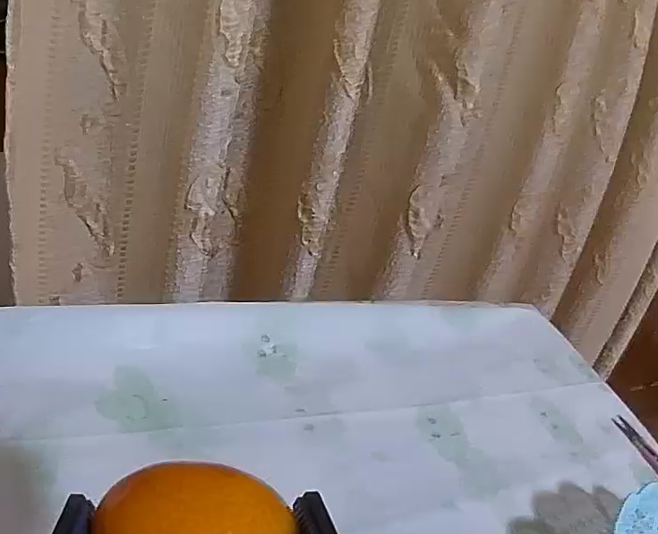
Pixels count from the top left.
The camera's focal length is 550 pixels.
Depth of the spot at pixel column 359, row 384 from the viewer in cm? Just the number. Answer: 42.9
Is the spot at pixel column 517, row 142 more in the foreground than the spot at pixel column 301, row 408? Answer: No
Need depth of the spot at pixel column 201, row 246 from the camera. Measure in cm. Just the number. Answer: 58.4
Can you measure the spot at pixel column 301, row 408 to the spot at pixel column 2, row 459 in cm? Just the number. Answer: 20.8
Please report the distance between the lens and the spot at pixel column 2, row 459. Measure in cm. Just the number. Answer: 26.8
Guess how far the spot at pixel column 2, row 363 is from the lens. Measure in cm. Just the number. Answer: 32.5
Give me the depth of the spot at pixel column 446, row 498. Measure in cm. Just the number. Answer: 34.8
Tell me how far it is between the spot at pixel column 517, row 142 and the spot at pixel column 201, row 246. Measure in cm. Just the number. Answer: 51.9
